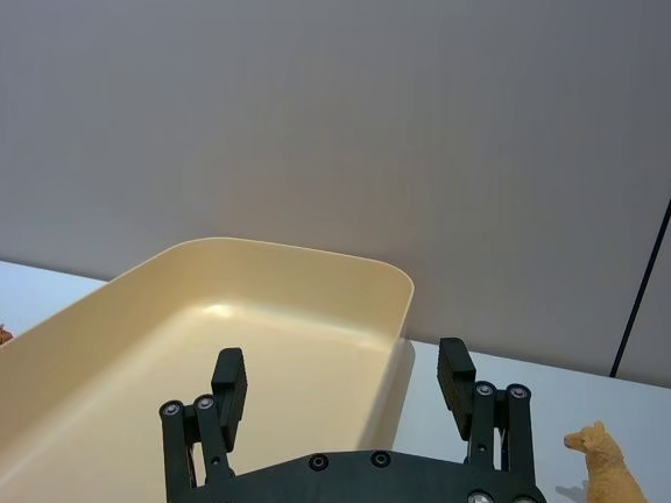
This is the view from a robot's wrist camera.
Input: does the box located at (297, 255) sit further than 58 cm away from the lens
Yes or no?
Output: no
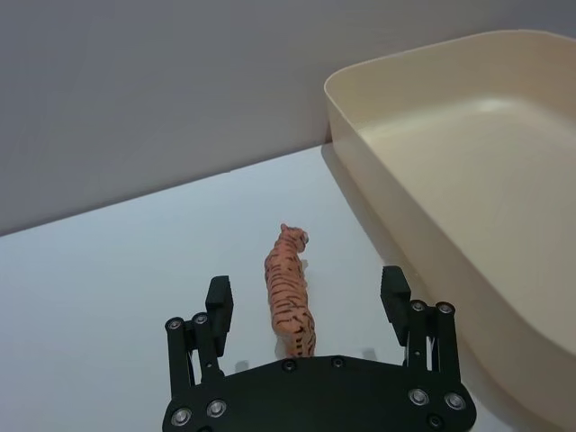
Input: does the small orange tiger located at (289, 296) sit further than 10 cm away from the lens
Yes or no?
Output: yes
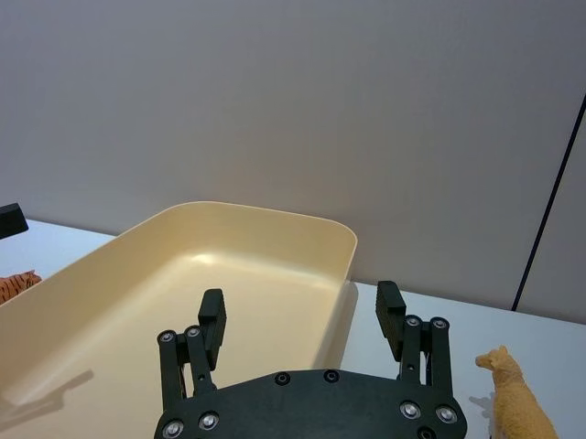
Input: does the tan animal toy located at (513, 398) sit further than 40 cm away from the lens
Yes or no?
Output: no
